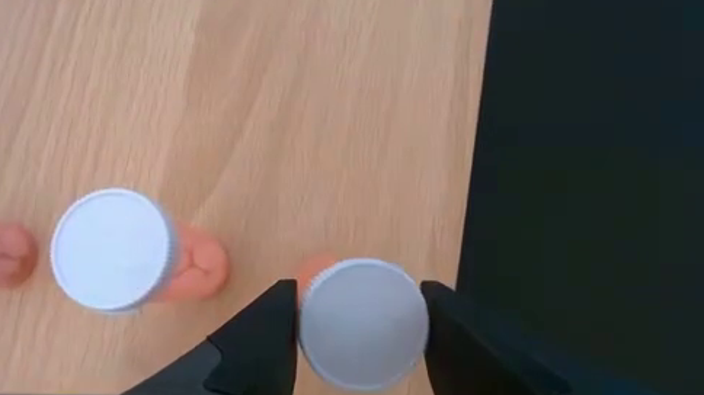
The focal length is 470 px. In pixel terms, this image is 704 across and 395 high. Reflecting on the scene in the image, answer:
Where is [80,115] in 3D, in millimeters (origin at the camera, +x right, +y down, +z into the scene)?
(-100, -30, 167)

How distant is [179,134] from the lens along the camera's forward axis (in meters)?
0.166

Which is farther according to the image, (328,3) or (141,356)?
(328,3)

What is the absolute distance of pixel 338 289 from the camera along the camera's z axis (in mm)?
95

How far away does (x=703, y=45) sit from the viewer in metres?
0.192

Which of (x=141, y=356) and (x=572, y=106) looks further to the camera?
(x=572, y=106)

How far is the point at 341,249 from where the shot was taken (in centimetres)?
15.9

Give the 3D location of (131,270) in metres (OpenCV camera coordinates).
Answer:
(-0.047, 0.016, 0.096)

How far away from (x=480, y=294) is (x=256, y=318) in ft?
0.342

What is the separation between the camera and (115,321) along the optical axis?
5.99 inches

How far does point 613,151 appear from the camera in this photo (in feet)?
0.589

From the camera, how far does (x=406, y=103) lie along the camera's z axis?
0.170 metres

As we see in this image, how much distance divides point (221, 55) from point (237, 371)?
0.137 metres

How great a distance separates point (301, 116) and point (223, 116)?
2.8cm

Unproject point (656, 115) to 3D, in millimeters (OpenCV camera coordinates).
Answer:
(112, -30, 184)

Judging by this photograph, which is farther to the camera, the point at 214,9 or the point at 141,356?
the point at 214,9

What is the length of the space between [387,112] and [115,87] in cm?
10.0

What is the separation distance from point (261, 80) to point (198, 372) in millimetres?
127

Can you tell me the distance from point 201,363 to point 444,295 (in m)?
0.051

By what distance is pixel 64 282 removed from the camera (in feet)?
0.307

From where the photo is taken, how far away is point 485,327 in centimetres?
8.0
